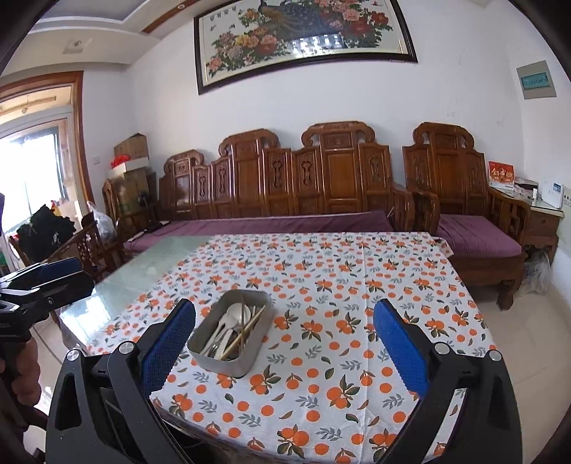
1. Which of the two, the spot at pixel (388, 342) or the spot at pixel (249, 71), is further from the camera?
The spot at pixel (249, 71)
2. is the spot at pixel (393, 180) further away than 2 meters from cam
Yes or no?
No
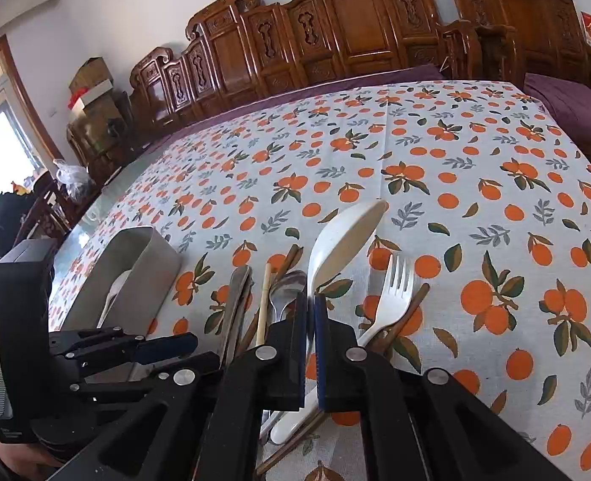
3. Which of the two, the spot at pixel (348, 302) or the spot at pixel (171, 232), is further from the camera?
The spot at pixel (171, 232)
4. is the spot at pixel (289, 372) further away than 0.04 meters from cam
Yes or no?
Yes
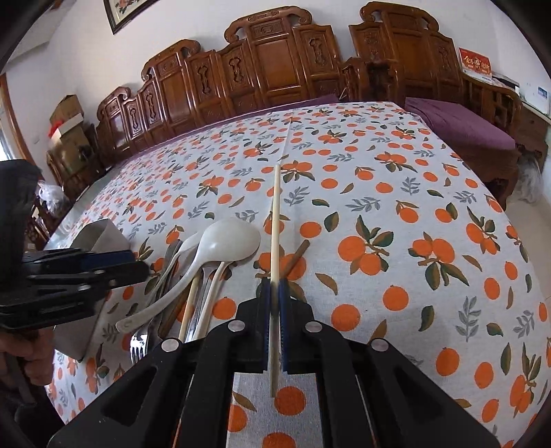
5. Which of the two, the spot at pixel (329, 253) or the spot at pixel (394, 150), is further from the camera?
The spot at pixel (394, 150)
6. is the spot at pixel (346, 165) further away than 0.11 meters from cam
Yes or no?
Yes
